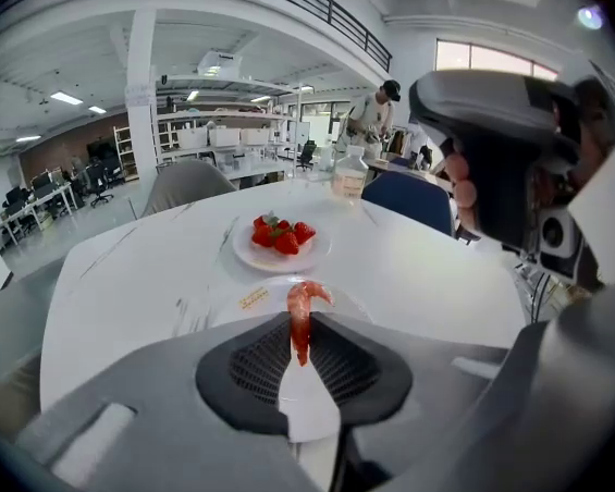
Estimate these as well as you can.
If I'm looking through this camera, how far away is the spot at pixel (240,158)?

1.967 m.

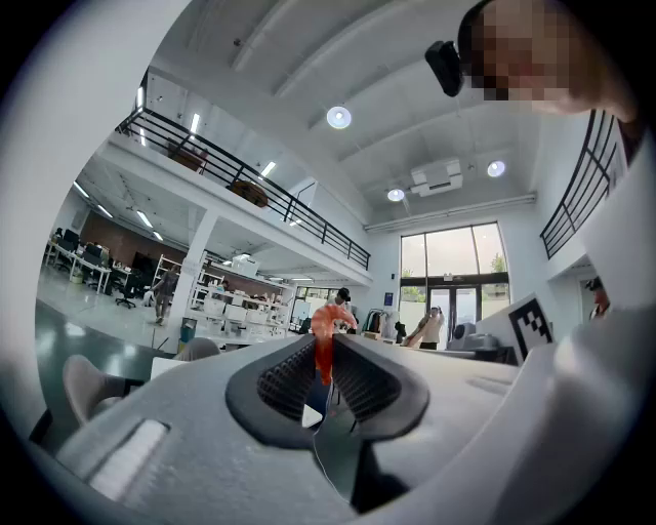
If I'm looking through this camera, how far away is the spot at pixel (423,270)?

4.773 m.

